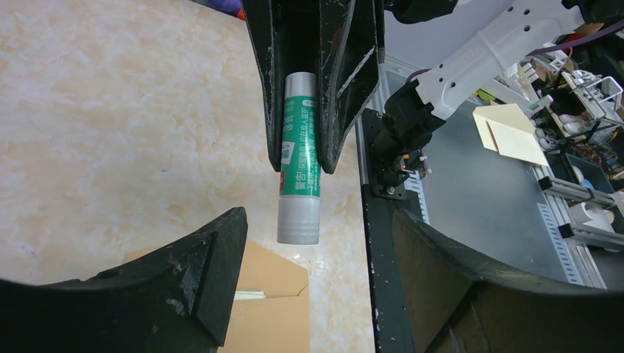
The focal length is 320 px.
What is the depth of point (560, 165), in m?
2.420
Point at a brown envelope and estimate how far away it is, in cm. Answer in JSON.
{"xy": [269, 321], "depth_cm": 37.9}
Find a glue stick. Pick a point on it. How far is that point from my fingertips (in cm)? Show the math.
Where the fingertips would meet: at (317, 217), depth ≈ 14.9 cm
Glue stick: at (299, 174), depth ≈ 14.6 cm
Forward = object depth - fingertip depth = 14.6 - 14.9 = -0.3 cm
Right of the fingertips ≈ -0.8 cm
Down from the fingertips ≈ -2.0 cm
Distance = √(forward² + right² + down²) = √((-0.3)² + (-0.8)² + (-2.0)²) = 2.2 cm
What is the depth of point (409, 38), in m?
0.752
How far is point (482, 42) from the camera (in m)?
0.417
